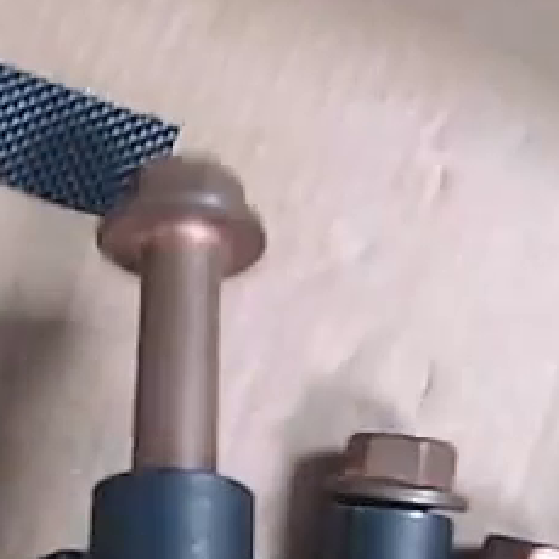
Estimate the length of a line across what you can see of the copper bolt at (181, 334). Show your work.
Physical size ≈ 4.0 cm
Edges: (181, 156), (181, 467)
Apparent size = 467 - 156 = 311 px
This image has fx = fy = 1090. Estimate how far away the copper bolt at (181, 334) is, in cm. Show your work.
Depth = focal length × physical size / apparent size = 1090 × 4.0 / 311 = 14.0 cm
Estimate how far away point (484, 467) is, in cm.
16.8
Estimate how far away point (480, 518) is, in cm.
16.7
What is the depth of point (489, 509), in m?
0.167
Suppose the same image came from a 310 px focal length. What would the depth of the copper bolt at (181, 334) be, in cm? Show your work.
Depth = focal length × physical size / apparent size = 310 × 4.0 / 311 = 4.0 cm
